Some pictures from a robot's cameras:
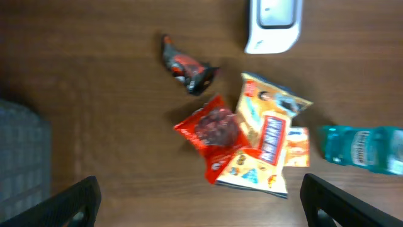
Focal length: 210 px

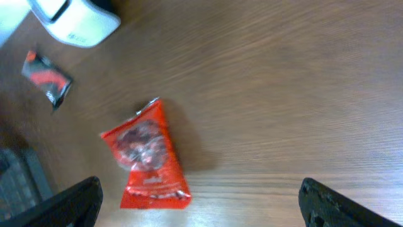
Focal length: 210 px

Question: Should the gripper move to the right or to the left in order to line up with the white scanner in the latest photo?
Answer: Left

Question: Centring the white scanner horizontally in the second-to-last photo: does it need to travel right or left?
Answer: Left

